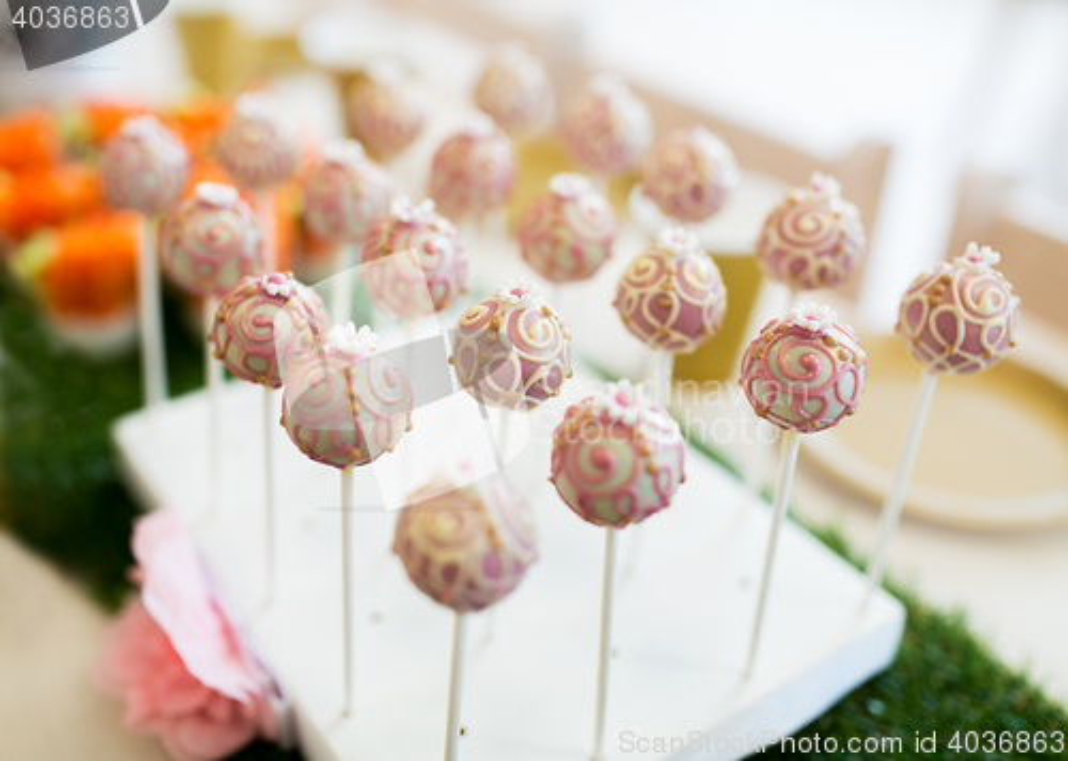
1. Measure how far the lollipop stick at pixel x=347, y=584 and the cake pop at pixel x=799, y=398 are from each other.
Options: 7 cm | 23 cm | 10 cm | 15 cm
15 cm
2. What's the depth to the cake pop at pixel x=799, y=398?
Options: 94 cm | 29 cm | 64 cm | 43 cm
43 cm
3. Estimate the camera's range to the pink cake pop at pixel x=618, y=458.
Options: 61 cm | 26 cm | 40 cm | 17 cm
40 cm
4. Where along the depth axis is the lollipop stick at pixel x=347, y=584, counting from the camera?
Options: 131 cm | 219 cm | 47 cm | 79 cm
47 cm
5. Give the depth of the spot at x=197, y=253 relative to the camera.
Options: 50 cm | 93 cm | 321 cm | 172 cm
50 cm
